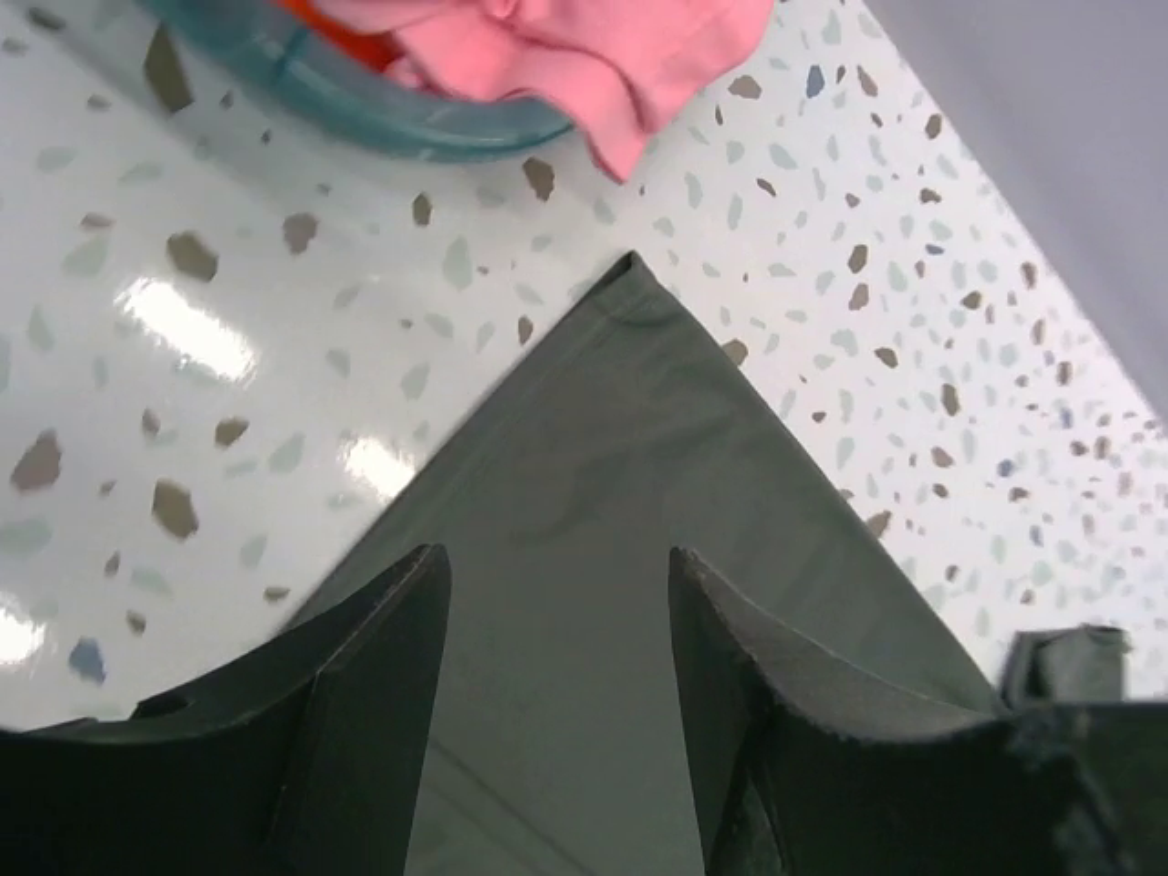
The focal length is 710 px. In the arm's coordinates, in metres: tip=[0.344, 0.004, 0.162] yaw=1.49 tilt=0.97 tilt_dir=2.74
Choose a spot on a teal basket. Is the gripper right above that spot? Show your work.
Teal basket: pixel (252, 37)
Where the gripper would land: (406, 524)
Gap right in the image: about -0.062 m
Gap up in the image: about 0.141 m
Image right, in the arm's axes = (cos(yaw), sin(yaw)) = (cos(1.49), sin(1.49)) = (0.081, 0.997)
Image up, in the arm's axes = (-sin(yaw), cos(yaw)) = (-0.997, 0.081)
Move = gap right * image right + gap up * image up = -0.062 * (0.081, 0.997) + 0.141 * (-0.997, 0.081) = (-0.146, -0.050) m
Target = tip + move = (0.344, 0.004) + (-0.146, -0.050) = (0.198, -0.046) m
Distance to move = sqrt((-0.146)^2 + (-0.050)^2) = 0.154 m
Lined up (within 0.02 m)? 0.154 >= 0.02, so no
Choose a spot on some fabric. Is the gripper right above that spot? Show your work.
Fabric: pixel (617, 64)
Where the gripper would land: (406, 524)
Gap right in the image: about 0.047 m
Gap up in the image: about 0.155 m
Image right, in the arm's axes = (cos(yaw), sin(yaw)) = (cos(1.49), sin(1.49)) = (0.081, 0.997)
Image up, in the arm's axes = (-sin(yaw), cos(yaw)) = (-0.997, 0.081)
Move = gap right * image right + gap up * image up = 0.047 * (0.081, 0.997) + 0.155 * (-0.997, 0.081) = (-0.151, 0.059) m
Target = tip + move = (0.344, 0.004) + (-0.151, 0.059) = (0.193, 0.063) m
Distance to move = sqrt((-0.151)^2 + 0.059^2) = 0.162 m
Lined up (within 0.02 m)? 0.162 >= 0.02, so no
